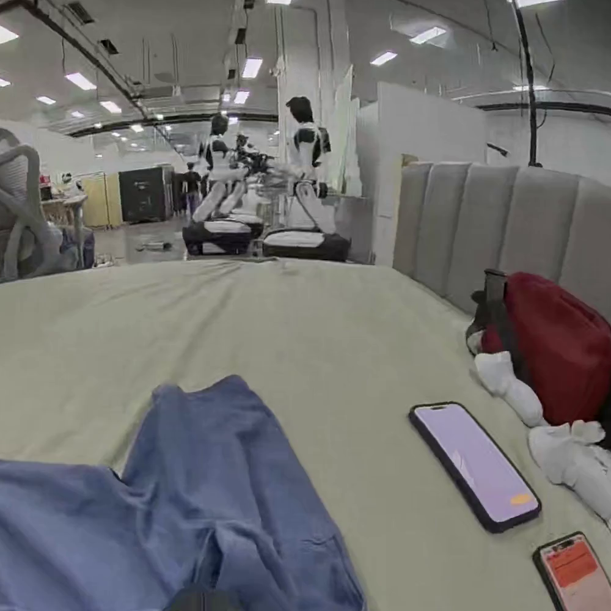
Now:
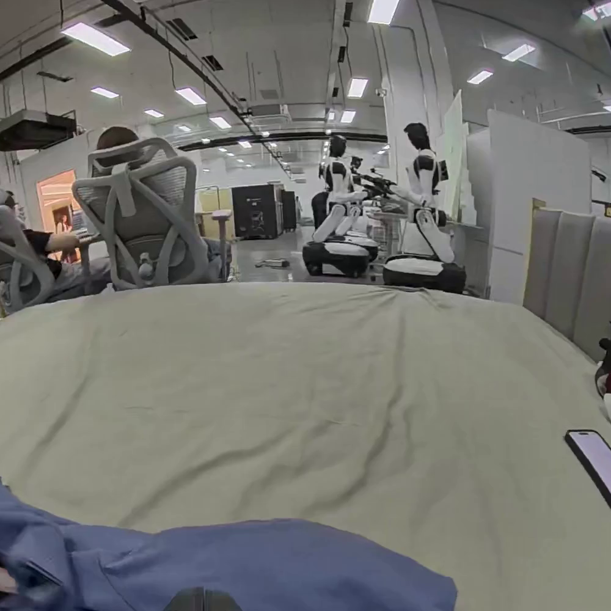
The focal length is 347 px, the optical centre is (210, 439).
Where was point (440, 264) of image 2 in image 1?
[321, 235]
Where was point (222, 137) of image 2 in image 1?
[113, 122]
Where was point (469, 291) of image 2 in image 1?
[351, 260]
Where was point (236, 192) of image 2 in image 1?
[124, 177]
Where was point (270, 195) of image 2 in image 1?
[159, 177]
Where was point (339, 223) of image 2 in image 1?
[222, 202]
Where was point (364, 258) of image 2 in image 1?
[246, 234]
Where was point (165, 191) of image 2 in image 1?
[8, 184]
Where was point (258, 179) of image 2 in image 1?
[148, 162]
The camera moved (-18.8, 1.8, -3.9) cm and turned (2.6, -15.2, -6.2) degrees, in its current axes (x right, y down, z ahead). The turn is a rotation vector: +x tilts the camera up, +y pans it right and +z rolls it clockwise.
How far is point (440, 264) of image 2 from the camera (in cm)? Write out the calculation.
In image 1: (321, 235)
Lens distortion: too large to triangulate
Estimated depth ≈ 215.3 cm
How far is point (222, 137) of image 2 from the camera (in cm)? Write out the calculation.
In image 1: (113, 122)
Lens distortion: too large to triangulate
Estimated depth ≈ 545.2 cm
